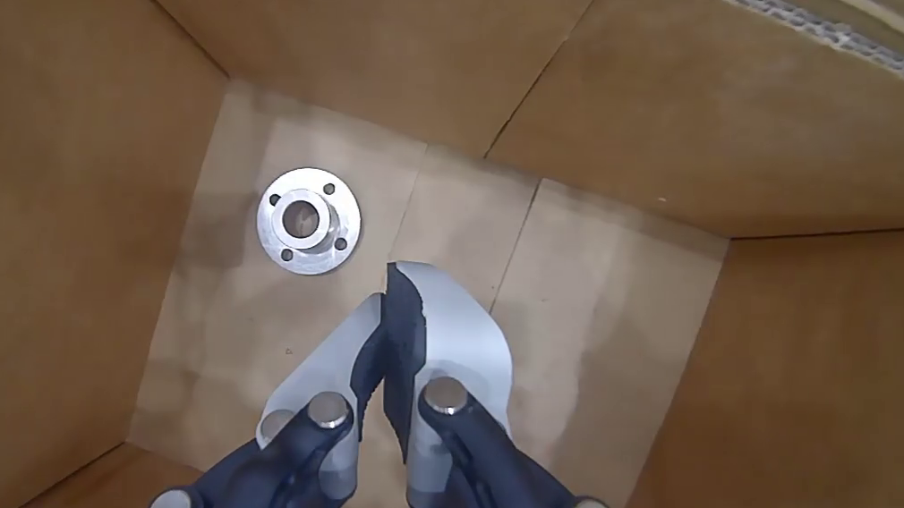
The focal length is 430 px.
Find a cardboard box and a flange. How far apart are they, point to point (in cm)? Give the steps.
Cardboard box: pixel (119, 38), depth ≈ 14.9 cm
Flange: pixel (306, 215), depth ≈ 22.9 cm
Offset across the image ≈ 7.2 cm
Depth offset = 22.9 - 14.9 = 8.0 cm
Total distance = √(offset across the image² + depth offset²) = √(7.2² + 8.0²) = 10.8 cm
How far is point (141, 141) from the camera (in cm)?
18.1
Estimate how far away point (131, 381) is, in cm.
23.7
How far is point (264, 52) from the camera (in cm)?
17.9
